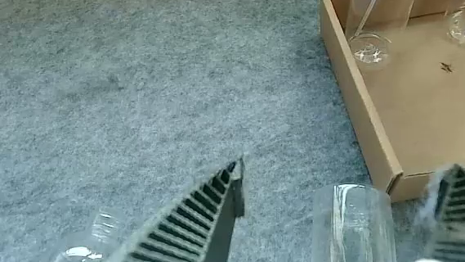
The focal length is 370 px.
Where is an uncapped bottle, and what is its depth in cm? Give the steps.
Pixel: (353, 246)
Edges: (311, 247), (395, 247)
Span in the image = 395 - 311 = 84 px
Actual span ≈ 4.6 cm
Depth = focal length · actual span / span in the image = 370 · 4.6 / 84 = 20.3 cm
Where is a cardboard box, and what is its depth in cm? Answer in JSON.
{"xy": [359, 99], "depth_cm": 21.9}
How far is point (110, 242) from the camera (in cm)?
21.9
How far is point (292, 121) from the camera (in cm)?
25.7
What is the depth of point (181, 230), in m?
0.095
